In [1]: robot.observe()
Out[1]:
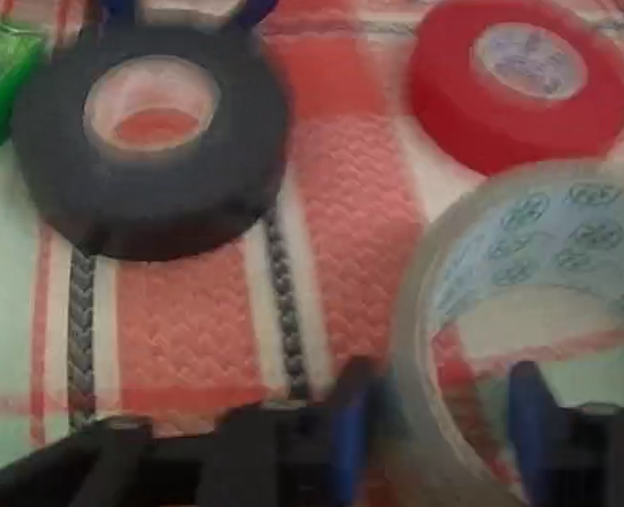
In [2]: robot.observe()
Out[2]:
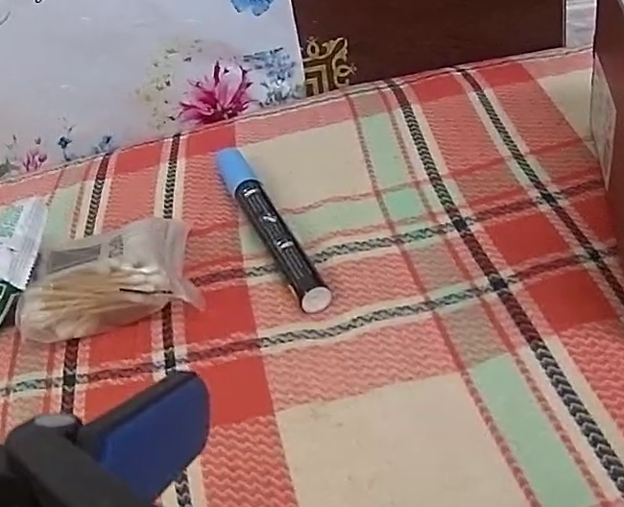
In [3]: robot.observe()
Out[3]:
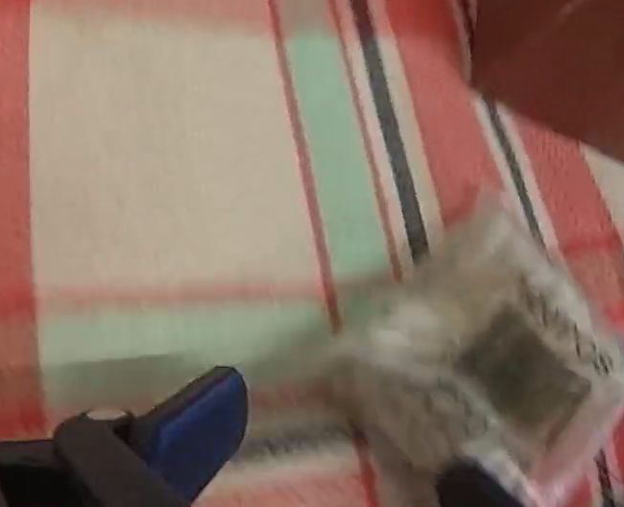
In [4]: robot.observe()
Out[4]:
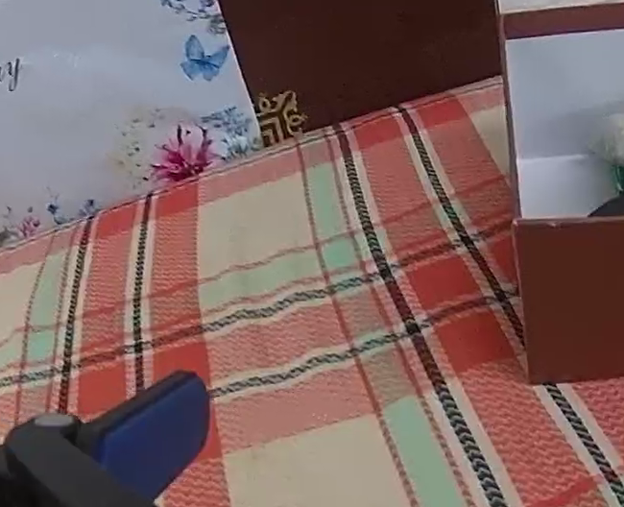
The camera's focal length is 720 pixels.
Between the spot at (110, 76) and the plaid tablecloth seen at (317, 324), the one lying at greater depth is the spot at (110, 76).
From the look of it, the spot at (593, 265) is 10 in from the camera.
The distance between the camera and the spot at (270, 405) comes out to 13 in.
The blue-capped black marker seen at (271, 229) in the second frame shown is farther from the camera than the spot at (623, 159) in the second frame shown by 2 in.
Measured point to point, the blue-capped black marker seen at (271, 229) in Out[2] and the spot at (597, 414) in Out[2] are 7 in apart.
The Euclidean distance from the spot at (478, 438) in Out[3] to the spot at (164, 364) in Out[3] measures 3 in.
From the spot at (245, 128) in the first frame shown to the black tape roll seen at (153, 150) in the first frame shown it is 1 in.
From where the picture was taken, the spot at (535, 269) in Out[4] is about 10 in away.
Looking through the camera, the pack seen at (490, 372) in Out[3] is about 7 in away.
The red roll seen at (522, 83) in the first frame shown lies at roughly 8 in from the camera.
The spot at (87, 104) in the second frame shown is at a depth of 18 in.
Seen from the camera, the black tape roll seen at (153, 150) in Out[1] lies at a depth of 7 in.
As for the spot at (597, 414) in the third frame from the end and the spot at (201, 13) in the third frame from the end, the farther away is the spot at (201, 13) in the third frame from the end.
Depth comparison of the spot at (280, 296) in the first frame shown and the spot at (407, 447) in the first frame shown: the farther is the spot at (280, 296) in the first frame shown.
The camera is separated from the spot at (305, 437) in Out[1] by 4 in.
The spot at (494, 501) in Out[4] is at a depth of 11 in.
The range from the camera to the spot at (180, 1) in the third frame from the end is 17 in.
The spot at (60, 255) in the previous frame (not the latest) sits 6 in from the camera.
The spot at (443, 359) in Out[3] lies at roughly 7 in from the camera.
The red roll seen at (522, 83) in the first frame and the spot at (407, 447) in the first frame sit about 5 in from each other.
